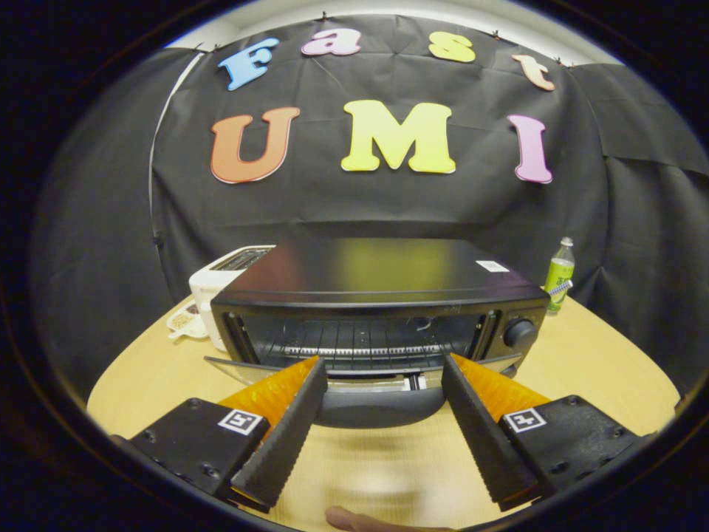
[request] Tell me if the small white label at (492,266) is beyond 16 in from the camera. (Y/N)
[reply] N
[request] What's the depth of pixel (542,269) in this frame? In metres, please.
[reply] Its depth is about 0.70 m.
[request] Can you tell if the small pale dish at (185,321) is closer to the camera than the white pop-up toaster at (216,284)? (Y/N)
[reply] N
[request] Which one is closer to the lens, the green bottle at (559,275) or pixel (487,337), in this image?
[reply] Closer: pixel (487,337)
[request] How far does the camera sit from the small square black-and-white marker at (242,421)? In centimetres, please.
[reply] I'd say 6 cm.
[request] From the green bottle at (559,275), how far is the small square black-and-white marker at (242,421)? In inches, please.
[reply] Around 24 in.
